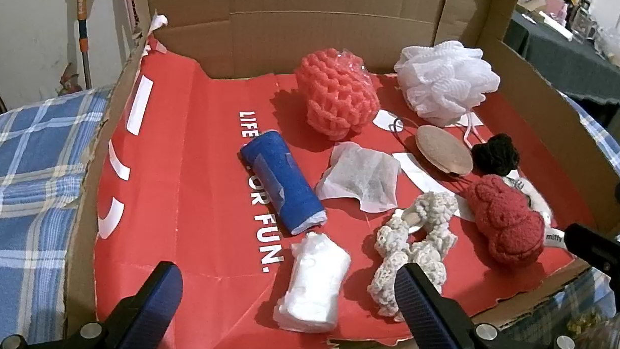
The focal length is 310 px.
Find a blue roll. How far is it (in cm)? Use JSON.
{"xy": [268, 155], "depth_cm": 19.9}
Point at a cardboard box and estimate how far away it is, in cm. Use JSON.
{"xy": [248, 5], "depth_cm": 23.3}
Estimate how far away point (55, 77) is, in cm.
101.1
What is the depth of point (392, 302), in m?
0.138
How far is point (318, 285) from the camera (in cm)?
13.9
